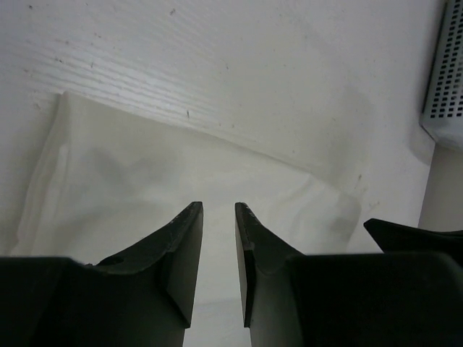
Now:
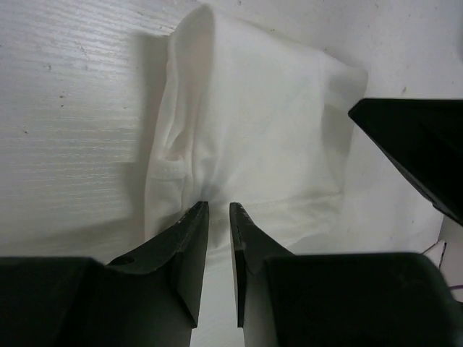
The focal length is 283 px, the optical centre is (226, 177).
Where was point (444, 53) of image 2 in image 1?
[396, 148]
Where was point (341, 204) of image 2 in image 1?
hidden
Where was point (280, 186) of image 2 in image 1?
hidden
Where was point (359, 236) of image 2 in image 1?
hidden
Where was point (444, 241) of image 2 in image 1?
hidden
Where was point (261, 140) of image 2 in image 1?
hidden
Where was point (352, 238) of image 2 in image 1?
hidden
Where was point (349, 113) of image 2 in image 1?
moved
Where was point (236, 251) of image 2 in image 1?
on the gripper
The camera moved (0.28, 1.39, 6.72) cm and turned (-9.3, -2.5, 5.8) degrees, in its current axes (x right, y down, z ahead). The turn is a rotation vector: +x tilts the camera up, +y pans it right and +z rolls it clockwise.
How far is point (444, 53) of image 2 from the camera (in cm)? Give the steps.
Match in image 1: (396, 148)
Lens distortion: small
With the camera's turn undone = (396, 148) rotated by (9.3, 2.5, -5.8) degrees = (413, 80)
Disparity in x = 413 − 444 = -31 px
Pixels from centre = 413 − 226 = 187 px
Depth = (focal length × move right − pixels from centre × move ahead) ÷ disparity = (283 × 0.28 − 187 × 6.72) ÷ (-31) = (79.24 − 1256.64) ÷ (-31) = -1177.4 ÷ (-31) = 38.0 cm
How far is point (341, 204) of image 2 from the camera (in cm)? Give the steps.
Match in image 1: hidden, so can't triangulate
Depth ≈ 27.4 cm
